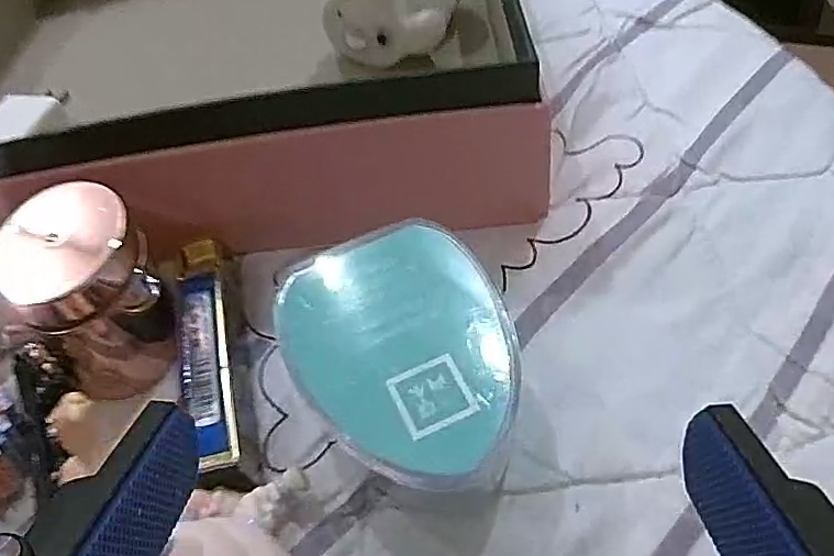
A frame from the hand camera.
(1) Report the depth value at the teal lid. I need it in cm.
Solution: 15.2
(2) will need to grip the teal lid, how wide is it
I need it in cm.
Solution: 4.7
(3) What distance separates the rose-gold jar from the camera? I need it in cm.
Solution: 16.0
